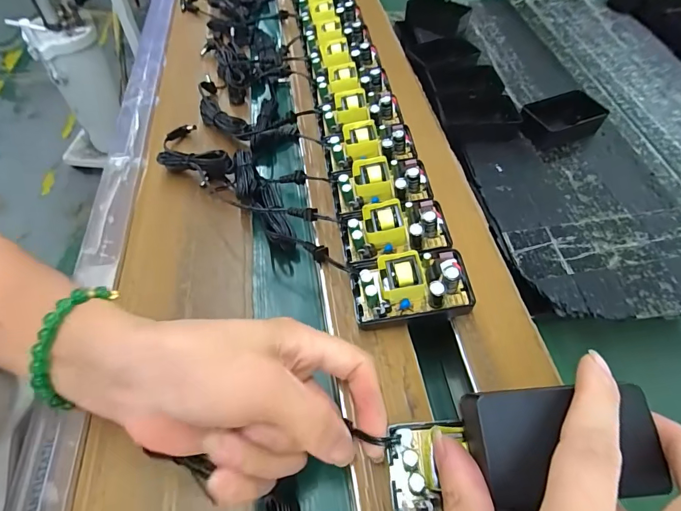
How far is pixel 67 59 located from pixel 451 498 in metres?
1.375

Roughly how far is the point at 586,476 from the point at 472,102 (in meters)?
0.346

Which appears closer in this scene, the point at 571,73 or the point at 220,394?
the point at 220,394

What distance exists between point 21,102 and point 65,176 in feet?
1.862

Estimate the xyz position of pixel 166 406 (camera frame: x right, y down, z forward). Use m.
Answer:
(-0.076, 0.066, 0.175)

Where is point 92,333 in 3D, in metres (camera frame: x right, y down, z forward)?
(-0.114, 0.036, 0.185)

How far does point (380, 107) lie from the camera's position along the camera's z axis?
12.99 inches

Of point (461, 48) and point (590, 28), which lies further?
point (590, 28)

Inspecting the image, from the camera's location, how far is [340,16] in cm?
41.8

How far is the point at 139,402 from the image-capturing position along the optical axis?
17.7cm

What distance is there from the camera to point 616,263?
299mm

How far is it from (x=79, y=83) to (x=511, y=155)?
125.3 cm

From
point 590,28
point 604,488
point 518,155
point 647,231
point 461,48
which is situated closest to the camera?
point 604,488

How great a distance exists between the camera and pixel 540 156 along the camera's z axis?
369 millimetres

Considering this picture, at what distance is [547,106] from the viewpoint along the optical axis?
380mm

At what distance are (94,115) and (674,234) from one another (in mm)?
1430

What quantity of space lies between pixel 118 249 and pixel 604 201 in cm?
40.7

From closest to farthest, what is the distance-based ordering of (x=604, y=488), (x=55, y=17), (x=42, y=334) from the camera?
(x=604, y=488), (x=42, y=334), (x=55, y=17)

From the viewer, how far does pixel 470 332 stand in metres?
0.250

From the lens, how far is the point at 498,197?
0.337 metres

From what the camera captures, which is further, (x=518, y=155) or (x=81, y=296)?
(x=518, y=155)

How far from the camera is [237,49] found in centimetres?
50.3

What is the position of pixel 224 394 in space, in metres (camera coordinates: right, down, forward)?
(-0.049, 0.059, 0.171)
